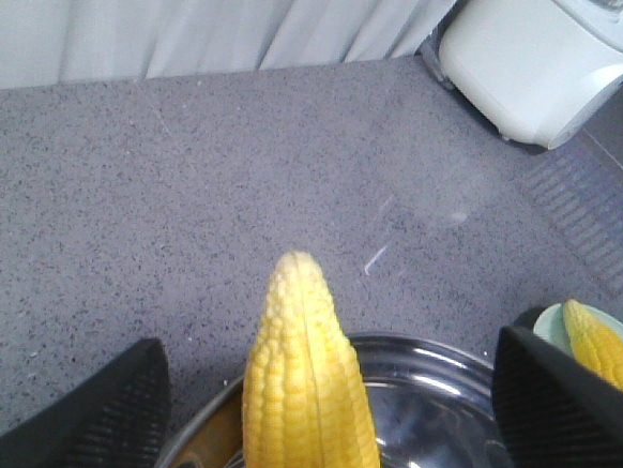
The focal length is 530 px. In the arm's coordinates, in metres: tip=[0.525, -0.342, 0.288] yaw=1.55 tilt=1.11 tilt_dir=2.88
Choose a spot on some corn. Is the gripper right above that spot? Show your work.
Corn: pixel (310, 450)
Spot straight below the gripper: (242, 439)
Gap right in the image ≈ 0.018 m
Gap up in the image ≈ -0.004 m
Image right, in the arm's axes = (cos(yaw), sin(yaw)) = (cos(1.55), sin(1.55)) = (0.021, 1.000)
Image up, in the arm's axes = (-sin(yaw), cos(yaw)) = (-1.000, 0.021)
Move = gap right * image right + gap up * image up = 0.018 * (0.021, 1.000) + (-0.004) * (-1.000, 0.021) = (0.004, 0.018) m
Goal = tip + move = (0.525, -0.342) + (0.004, 0.018) = (0.529, -0.324) m
Distance to move = sqrt(0.004^2 + 0.018^2) = 0.018 m
Lined up (within 0.02 m)? 0.018 < 0.02, so yes
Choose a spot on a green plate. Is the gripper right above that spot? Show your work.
Green plate: pixel (548, 327)
Spot straight below the gripper: (242, 439)
Gap right in the image ≈ 0.311 m
Gap up in the image ≈ 0.176 m
Image right, in the arm's axes = (cos(yaw), sin(yaw)) = (cos(1.55), sin(1.55)) = (0.021, 1.000)
Image up, in the arm's axes = (-sin(yaw), cos(yaw)) = (-1.000, 0.021)
Move = gap right * image right + gap up * image up = 0.311 * (0.021, 1.000) + 0.176 * (-1.000, 0.021) = (-0.169, 0.315) m
Goal = tip + move = (0.525, -0.342) + (-0.169, 0.315) = (0.356, -0.027) m
Distance to move = sqrt((-0.169)^2 + 0.315^2) = 0.357 m
Lined up (within 0.02 m)? 0.357 >= 0.02, so no
